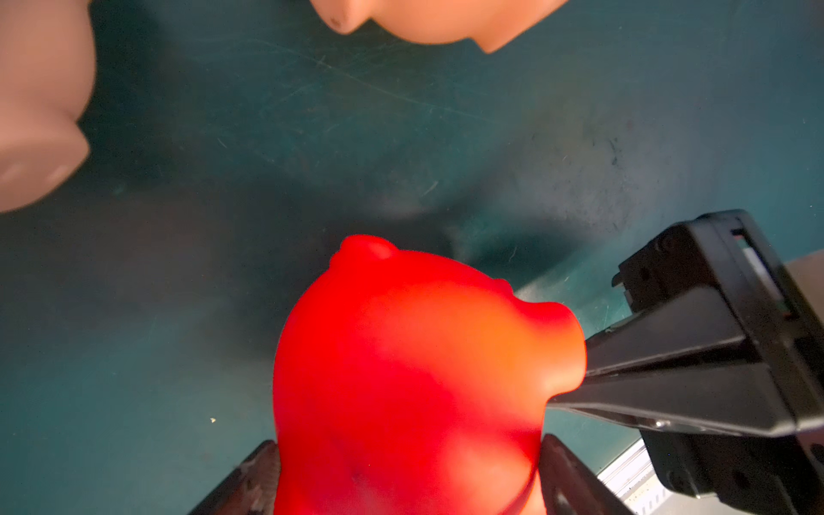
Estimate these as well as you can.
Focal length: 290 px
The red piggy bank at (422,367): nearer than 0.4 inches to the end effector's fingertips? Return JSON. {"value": false}
